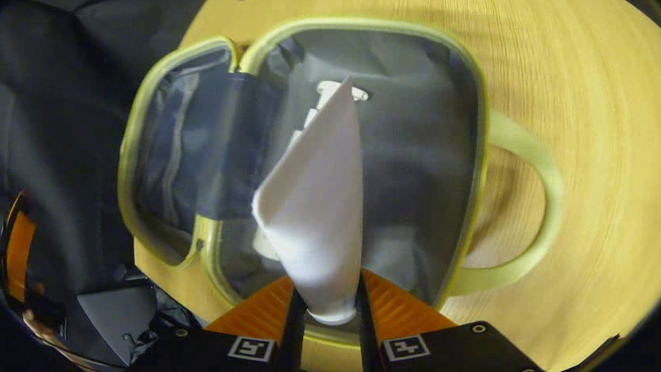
### Report the depth value at the white tube @ (316, 219). Use meters. A rough figure will do.
0.08 meters.

### Which of the two, point (320, 46) or point (506, 188), is further from the camera?
Point (320, 46).

### Which one is deeper in the image, point (511, 106) or point (144, 103)?
Point (144, 103).

### I'm trying to figure out how much farther back point (149, 288) is than point (433, 126). Any idea? Use meters. A rough figure will do.
0.36 meters.

### What depth would a depth sensor at the camera report for point (381, 143)? Use meters. A rough figure will do.
0.23 meters.

